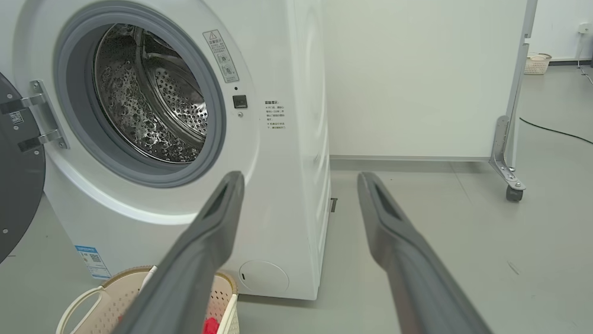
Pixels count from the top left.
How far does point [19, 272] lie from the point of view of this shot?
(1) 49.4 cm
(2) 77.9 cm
(2)
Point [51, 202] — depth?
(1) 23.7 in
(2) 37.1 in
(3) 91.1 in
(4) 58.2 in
(1)
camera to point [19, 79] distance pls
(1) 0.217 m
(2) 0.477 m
(2)
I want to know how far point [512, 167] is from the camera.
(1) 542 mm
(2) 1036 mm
(2)
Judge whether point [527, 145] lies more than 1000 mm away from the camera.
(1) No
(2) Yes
(2)
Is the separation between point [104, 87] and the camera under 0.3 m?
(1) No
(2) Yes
(1)
